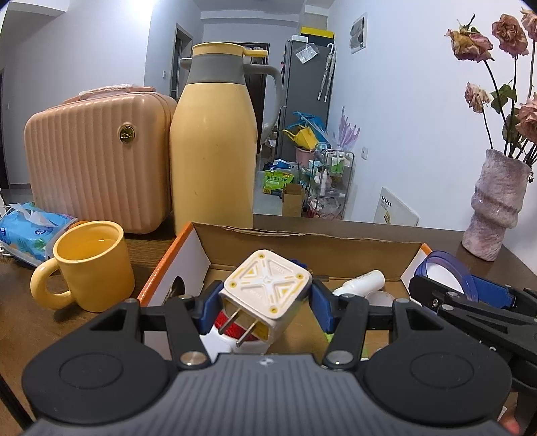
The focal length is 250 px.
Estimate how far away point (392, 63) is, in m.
1.16
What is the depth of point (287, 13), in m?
3.11
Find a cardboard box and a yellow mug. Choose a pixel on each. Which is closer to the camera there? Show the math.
Cardboard box: pixel (293, 193), depth ≈ 207.7 cm
Yellow mug: pixel (92, 259), depth ≈ 21.0 cm
Depths: 21.0 < 207.7
Answer: yellow mug
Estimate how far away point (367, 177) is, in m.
1.62
